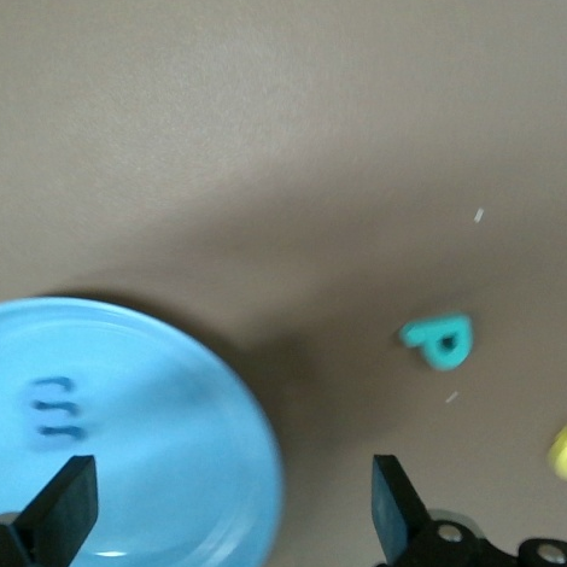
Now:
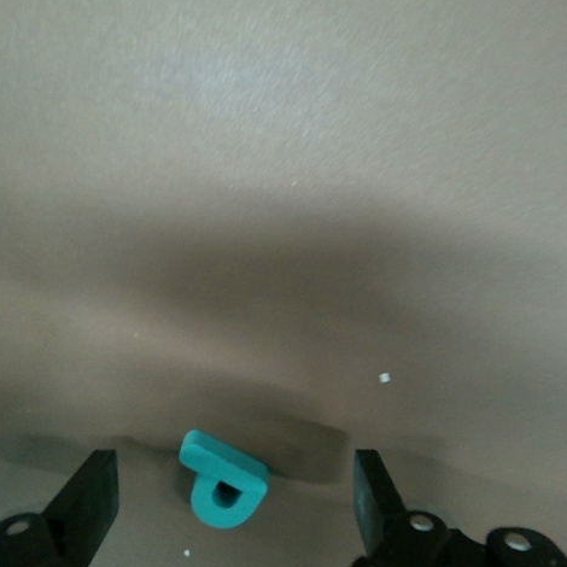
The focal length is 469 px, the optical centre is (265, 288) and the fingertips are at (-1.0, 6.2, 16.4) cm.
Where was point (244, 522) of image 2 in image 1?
[469, 351]
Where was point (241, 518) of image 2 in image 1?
[466, 348]
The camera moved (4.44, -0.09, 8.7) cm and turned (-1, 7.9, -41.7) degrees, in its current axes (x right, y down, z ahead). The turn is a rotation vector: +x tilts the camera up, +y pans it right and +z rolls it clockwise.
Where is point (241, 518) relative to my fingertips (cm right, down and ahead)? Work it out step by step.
Same point in image 1: (466, 348)
Lens distortion: small
With the camera's turn undone = (466, 348) rotated by (1, -7.9, 41.7) degrees = (315, 430)
Parallax in y = 430 - 518 = -88 px
Pixels from centre = 430 - 288 = 142 px
Depth = (focal length * move down - pixels from centre * move ahead) / parallax = (469 * (-0.09) - 142 * 8.7) / (-88) = (-42.21 - 1235.4) / (-88) = -1277.61 / (-88) = 14.5 cm
Right of the camera = (x - centre x) * depth / focal length = (241 - 265) * 14.5 / 469 = -0.7 cm
Down from the camera = (y - centre y) * depth / focal length = (518 - 288) * 14.5 / 469 = 7.1 cm
Offset = (right, down, depth) - fingertips = (-0.7, 7.1, 14.5) - (-1.0, 6.2, 16.4) = (0.3, 0.9, -1.9) cm
Between the fingers? yes
